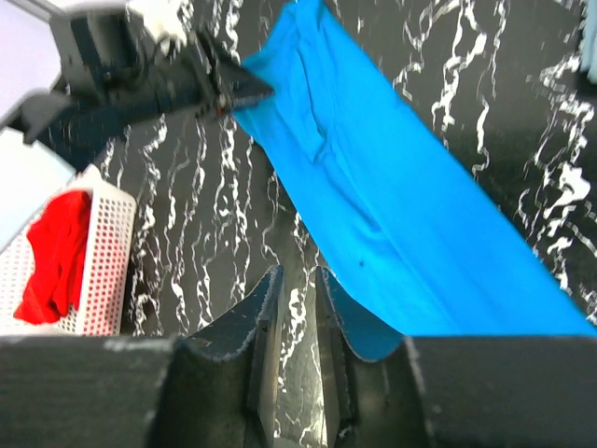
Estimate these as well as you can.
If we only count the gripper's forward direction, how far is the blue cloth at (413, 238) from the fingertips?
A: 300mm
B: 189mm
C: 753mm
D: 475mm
B
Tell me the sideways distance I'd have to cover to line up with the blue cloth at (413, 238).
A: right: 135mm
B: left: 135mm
A
